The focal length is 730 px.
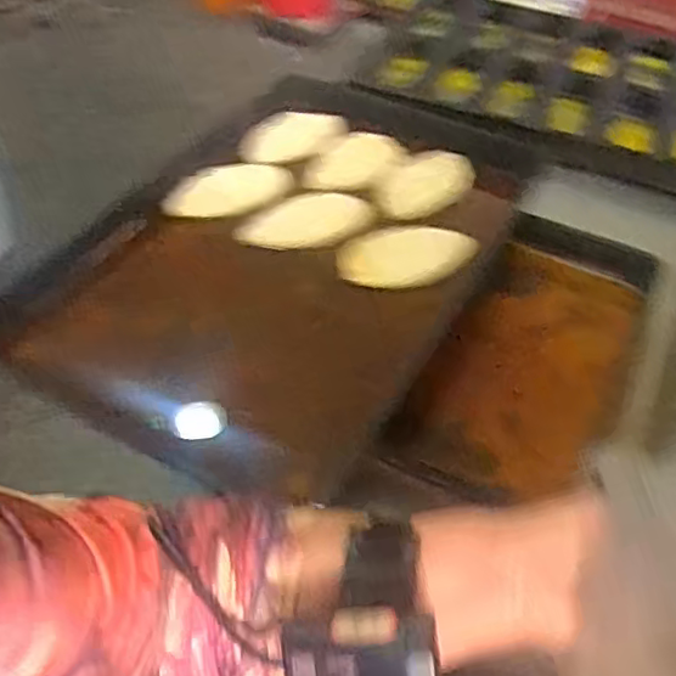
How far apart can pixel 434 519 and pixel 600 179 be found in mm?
803

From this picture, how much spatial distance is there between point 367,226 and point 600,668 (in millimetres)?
611

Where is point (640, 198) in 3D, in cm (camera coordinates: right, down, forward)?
(43.2, -19.9, 103.7)

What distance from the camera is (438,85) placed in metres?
1.189

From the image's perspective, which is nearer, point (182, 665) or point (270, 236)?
point (182, 665)

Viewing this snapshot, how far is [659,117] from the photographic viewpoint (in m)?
1.185

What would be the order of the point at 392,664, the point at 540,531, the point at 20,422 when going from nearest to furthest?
the point at 392,664 < the point at 540,531 < the point at 20,422

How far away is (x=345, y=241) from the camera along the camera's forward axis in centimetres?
84.0

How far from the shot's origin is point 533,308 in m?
0.859

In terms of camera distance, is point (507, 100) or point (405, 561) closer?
point (405, 561)

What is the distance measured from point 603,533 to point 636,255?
622 millimetres

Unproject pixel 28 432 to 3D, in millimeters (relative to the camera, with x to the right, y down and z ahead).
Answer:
(-284, 87, 677)

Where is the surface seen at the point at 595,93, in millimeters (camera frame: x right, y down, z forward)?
(426, -405, 1207)

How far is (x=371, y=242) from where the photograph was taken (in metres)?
0.843

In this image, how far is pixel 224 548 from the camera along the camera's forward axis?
359 millimetres

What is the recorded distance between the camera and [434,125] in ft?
3.381

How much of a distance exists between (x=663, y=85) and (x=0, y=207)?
4.756 feet

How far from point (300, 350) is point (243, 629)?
47.4 cm

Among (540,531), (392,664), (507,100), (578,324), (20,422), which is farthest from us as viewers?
(507,100)

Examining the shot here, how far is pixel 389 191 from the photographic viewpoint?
0.909 m

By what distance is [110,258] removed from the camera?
2.722 ft

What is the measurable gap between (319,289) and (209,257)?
136mm
